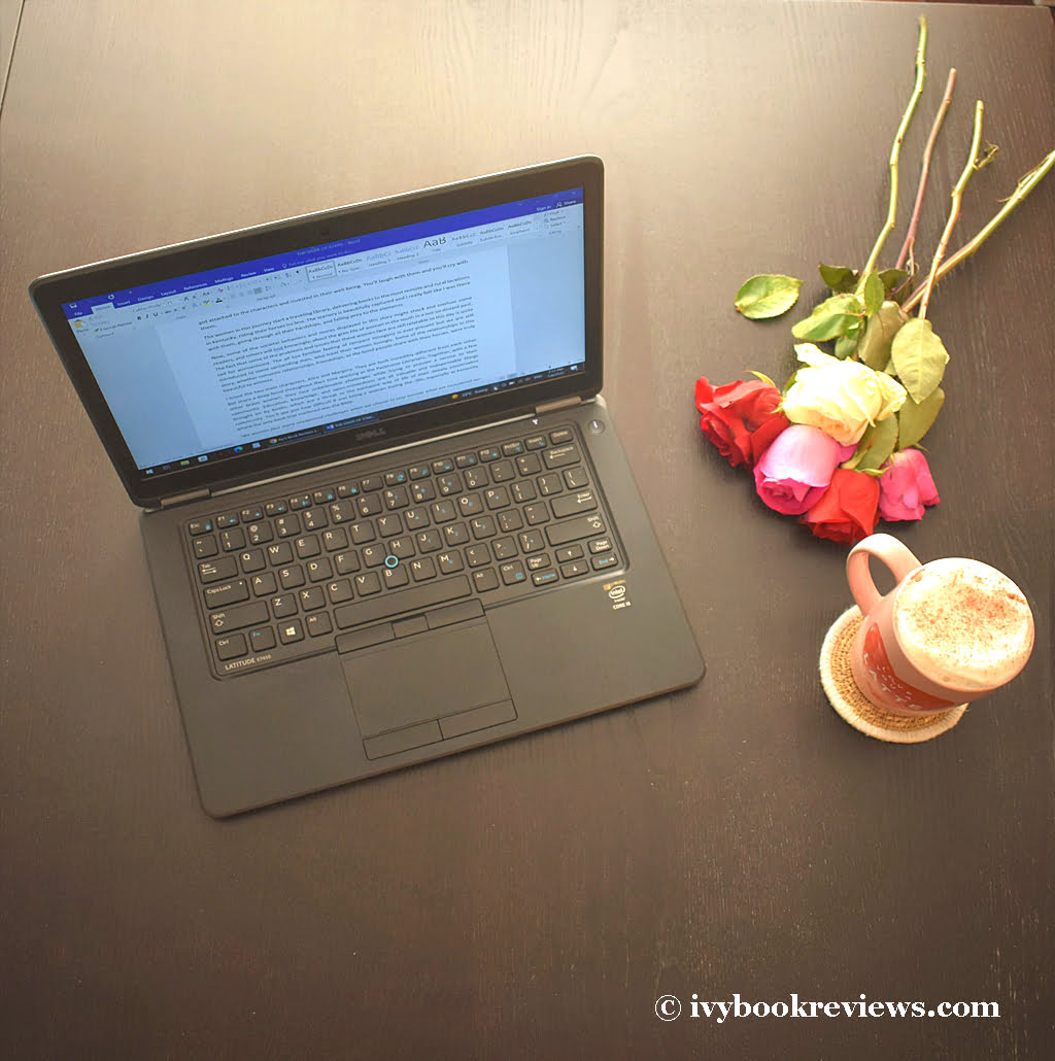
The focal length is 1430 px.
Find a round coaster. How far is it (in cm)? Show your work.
Pixel: (865, 707)
Opposite edges: (821, 646), (928, 740)
Apparent size = √((928 − 821)² + (740 − 646)²) = 142 px
Physical size ≈ 9.2 cm
Depth = focal length × physical size / apparent size = 1430 × 9.2 / 142 = 92.6 cm
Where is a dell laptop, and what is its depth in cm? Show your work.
Pixel: (375, 481)
Opposite edges: (274, 226), (486, 741)
Apparent size = √((486 − 274)² + (741 − 226)²) = 557 px
Physical size ≈ 36.8 cm
Depth = focal length × physical size / apparent size = 1430 × 36.8 / 557 = 94.5 cm
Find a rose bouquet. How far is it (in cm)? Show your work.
Pixel: (860, 379)
Opposite edges: (793, 515), (954, 73)
Apparent size = √((954 − 793)² + (515 − 73)²) = 470 px
Physical size ≈ 32.2 cm
Depth = focal length × physical size / apparent size = 1430 × 32.2 / 470 = 98.0 cm
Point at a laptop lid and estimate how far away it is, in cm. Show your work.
Pixel: (336, 330)
Opposite edges: (76, 389), (599, 267)
Apparent size = √((599 − 76)² + (389 − 267)²) = 537 px
Physical size ≈ 34.0 cm
Depth = focal length × physical size / apparent size = 1430 × 34.0 / 537 = 90.5 cm
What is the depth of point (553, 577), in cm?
96.5
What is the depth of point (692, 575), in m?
0.980
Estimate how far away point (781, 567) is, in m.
0.981
